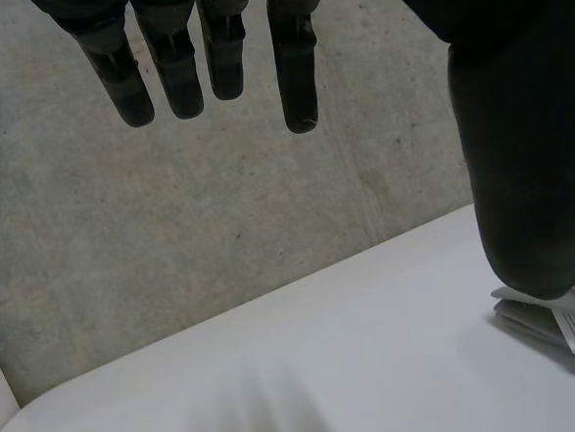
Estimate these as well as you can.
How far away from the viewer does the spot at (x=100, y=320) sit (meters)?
0.553 m
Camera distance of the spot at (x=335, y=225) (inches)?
24.7 in
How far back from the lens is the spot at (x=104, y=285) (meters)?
0.553 m
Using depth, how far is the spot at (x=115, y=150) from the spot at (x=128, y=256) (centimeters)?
15.2 cm
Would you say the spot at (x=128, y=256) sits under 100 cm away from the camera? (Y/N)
Y
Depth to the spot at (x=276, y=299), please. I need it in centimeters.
54.9 cm
